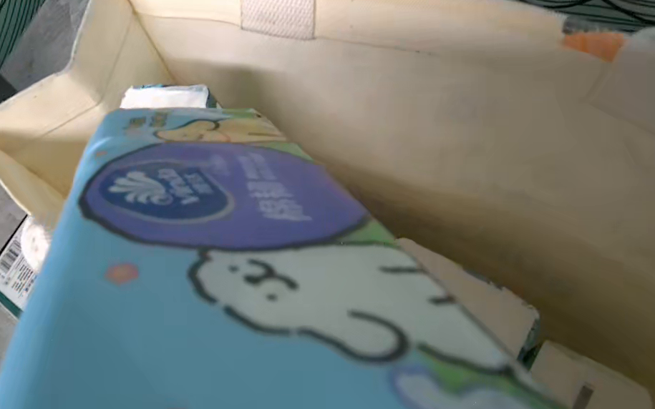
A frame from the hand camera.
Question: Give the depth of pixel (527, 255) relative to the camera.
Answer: roughly 302 millimetres

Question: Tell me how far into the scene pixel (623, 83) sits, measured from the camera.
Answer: roughly 206 millimetres

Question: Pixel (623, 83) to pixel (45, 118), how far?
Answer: roughly 249 millimetres

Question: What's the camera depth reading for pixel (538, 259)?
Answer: roughly 299 millimetres

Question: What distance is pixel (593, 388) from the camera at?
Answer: roughly 304 millimetres

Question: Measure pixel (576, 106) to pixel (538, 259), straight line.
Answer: roughly 101 millimetres

